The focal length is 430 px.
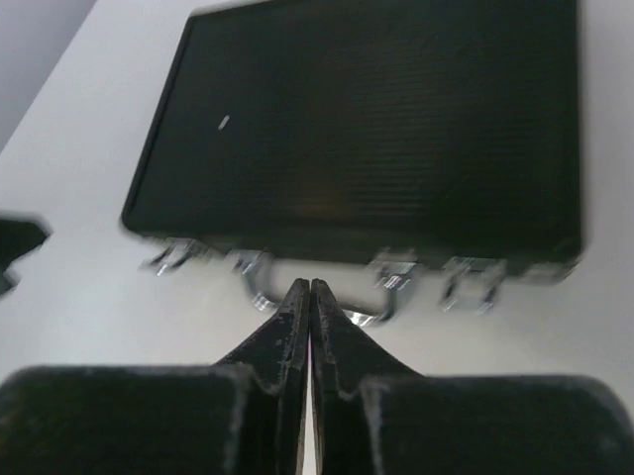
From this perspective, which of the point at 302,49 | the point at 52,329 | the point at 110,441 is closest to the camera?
the point at 110,441

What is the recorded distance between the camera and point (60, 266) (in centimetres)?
39.1

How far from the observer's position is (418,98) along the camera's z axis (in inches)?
9.83

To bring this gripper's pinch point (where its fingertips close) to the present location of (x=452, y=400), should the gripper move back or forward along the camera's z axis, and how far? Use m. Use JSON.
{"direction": "back", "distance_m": 0.117}

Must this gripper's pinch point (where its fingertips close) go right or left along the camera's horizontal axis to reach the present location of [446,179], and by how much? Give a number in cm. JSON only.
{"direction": "right", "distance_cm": 7.1}

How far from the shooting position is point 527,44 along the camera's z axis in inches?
9.29

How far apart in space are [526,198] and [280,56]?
0.628 ft

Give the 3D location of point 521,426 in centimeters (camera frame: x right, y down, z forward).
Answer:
(1.5, 1.4, 3.1)

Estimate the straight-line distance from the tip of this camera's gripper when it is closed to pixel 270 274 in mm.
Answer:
168

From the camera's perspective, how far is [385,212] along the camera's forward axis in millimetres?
235

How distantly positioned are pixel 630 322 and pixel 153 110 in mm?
418

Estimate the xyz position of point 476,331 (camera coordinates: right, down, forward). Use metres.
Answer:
(0.095, 0.056, 0.254)

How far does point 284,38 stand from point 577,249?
23.4 centimetres

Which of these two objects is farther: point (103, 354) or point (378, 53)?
point (103, 354)

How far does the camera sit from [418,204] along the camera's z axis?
0.229 meters

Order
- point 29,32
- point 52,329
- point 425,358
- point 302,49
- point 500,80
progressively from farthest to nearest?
point 29,32, point 52,329, point 302,49, point 425,358, point 500,80

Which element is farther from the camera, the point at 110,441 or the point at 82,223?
the point at 82,223

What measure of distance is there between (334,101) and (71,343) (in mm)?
294

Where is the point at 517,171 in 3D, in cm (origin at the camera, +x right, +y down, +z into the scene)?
(10.1, -3.3, 21.5)

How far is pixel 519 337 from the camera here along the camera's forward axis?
24.5 cm

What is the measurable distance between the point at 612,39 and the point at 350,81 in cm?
17.8

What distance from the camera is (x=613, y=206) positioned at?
0.250m

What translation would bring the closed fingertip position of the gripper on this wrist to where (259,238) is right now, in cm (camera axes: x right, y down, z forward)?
(-3.4, -1.6, 12.2)

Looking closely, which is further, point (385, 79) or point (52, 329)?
point (52, 329)

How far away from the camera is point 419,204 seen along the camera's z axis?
0.751ft

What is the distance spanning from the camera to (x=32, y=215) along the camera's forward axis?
0.430m

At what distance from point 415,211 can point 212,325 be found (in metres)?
0.177
